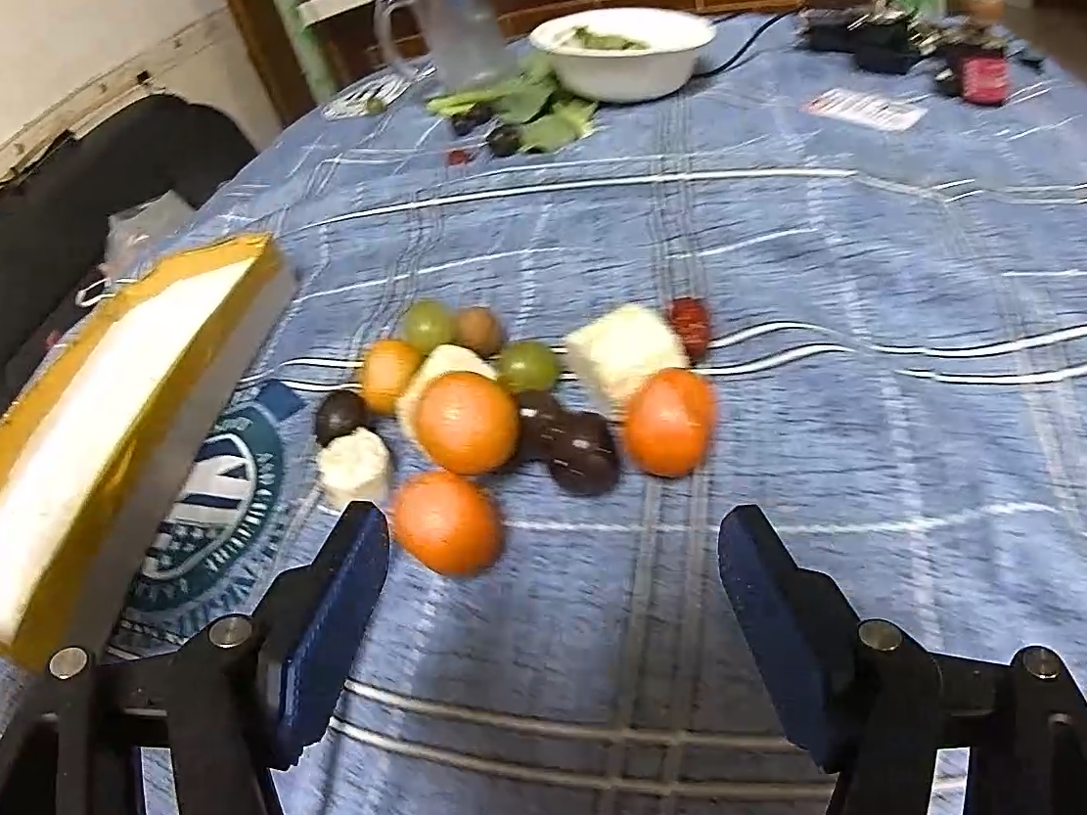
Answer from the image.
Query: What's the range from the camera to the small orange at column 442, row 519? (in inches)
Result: 6.9 inches
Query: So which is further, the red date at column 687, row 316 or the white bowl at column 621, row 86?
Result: the white bowl
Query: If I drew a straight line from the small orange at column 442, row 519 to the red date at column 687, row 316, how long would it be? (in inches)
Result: 4.9 inches
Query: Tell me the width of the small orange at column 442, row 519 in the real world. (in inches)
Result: 1.5 inches
